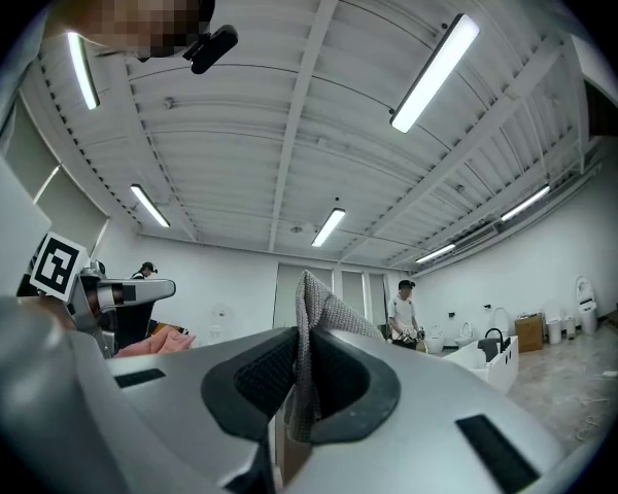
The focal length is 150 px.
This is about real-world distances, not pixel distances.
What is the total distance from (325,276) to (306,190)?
2620 mm

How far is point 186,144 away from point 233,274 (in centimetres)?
279.2

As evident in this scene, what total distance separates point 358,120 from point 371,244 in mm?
2889

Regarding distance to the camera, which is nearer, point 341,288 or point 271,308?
point 271,308

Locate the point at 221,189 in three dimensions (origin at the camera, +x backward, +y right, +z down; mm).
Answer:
(-2147, -1350, -900)

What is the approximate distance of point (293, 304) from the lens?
3.626 metres

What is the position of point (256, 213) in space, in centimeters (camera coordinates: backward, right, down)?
(-270.9, -94.6, -61.4)

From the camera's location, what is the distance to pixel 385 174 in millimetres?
1854

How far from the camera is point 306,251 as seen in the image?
400.6 centimetres

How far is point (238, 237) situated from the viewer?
138.06 inches

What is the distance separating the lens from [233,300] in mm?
3170

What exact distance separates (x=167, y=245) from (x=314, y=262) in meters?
3.941

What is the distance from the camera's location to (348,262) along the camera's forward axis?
4.367 m

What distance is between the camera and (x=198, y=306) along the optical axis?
9.377 feet

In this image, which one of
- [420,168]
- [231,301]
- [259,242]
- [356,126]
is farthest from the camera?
[259,242]

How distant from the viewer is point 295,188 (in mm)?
2170

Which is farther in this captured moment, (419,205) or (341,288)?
(341,288)
